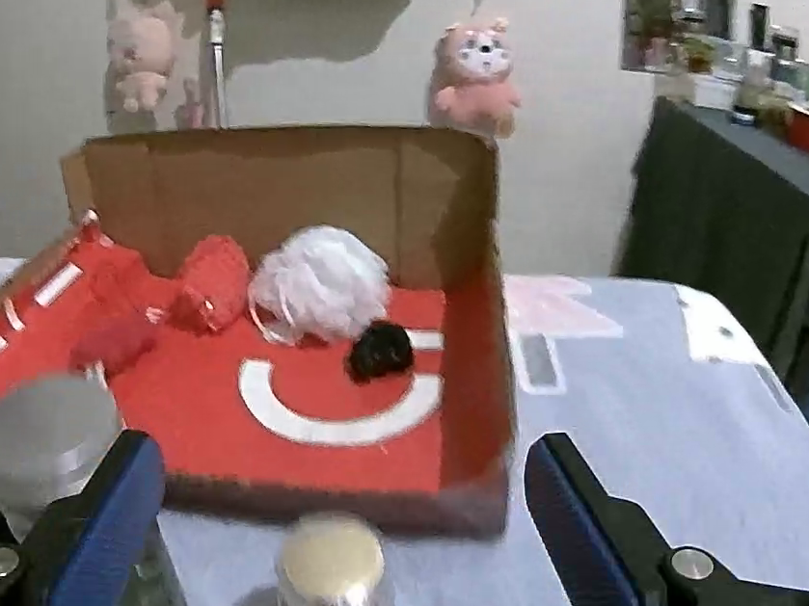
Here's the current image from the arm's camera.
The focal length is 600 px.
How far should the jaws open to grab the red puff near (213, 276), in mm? The red puff near (213, 276): about 56 millimeters.
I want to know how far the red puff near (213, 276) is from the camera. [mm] About 442 millimeters from the camera.
